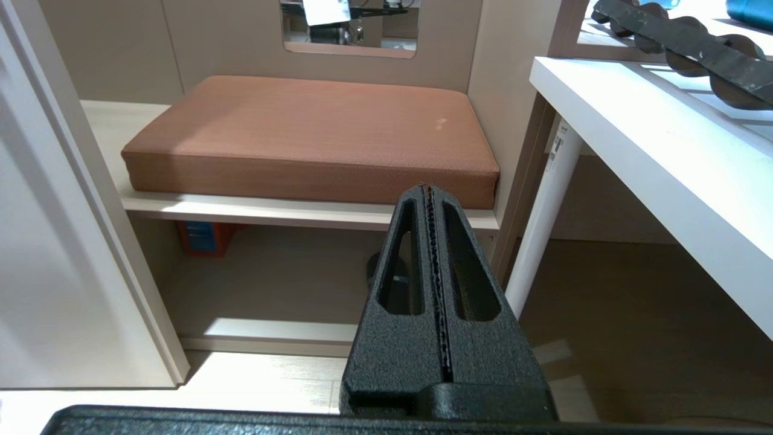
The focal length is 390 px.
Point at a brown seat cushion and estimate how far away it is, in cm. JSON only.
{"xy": [269, 138], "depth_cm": 73.3}
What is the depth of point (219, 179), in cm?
70.5
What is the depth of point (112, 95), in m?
1.049
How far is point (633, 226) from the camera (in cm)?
130.2
